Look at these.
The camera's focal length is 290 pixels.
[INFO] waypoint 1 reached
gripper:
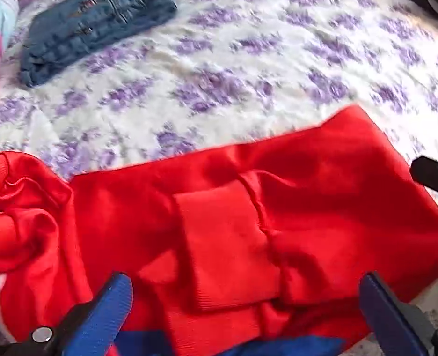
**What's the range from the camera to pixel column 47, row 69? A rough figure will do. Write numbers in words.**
Thirteen inches

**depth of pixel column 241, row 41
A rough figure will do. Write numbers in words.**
Thirteen inches

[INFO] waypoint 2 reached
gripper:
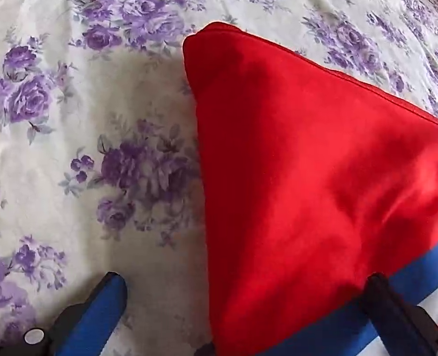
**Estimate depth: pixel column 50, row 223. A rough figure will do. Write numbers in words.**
Four inches

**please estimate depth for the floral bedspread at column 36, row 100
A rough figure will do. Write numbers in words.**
Four inches

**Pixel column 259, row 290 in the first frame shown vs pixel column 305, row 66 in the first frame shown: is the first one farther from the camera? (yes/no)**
No

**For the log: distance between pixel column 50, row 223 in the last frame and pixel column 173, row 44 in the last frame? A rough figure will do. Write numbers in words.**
Four inches

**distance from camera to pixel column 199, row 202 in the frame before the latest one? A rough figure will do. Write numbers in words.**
Seven inches

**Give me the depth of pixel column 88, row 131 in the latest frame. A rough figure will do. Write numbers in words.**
Five inches

